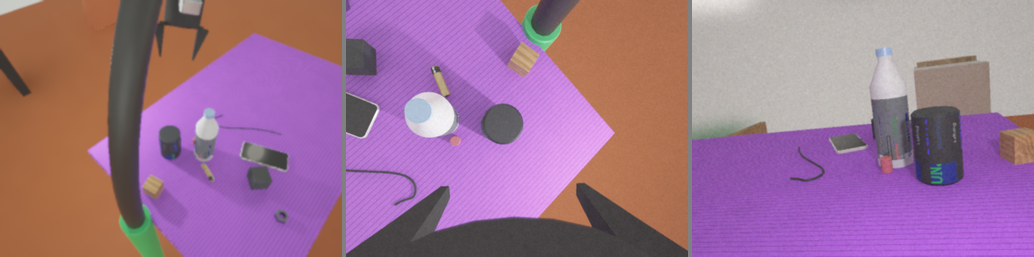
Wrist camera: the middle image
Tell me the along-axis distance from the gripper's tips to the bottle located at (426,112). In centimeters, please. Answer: The along-axis distance from the fingertips to the bottle located at (426,112) works out to 13.2 centimeters.
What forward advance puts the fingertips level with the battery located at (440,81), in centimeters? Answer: Ignoring sideways offset, the battery located at (440,81) is ahead of the fingertips along the gripper's pointing direction by 33.6 centimeters.
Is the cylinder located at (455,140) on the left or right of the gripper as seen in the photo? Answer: In the photo, the cylinder located at (455,140) is found to the left of the gripper.
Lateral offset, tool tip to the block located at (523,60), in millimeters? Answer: The left/right gap between the gripper fingers and the block located at (523,60) measures 24 millimeters right.
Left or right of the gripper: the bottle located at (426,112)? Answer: Relative to my fingers, the bottle located at (426,112) is on my left.
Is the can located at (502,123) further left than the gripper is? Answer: yep
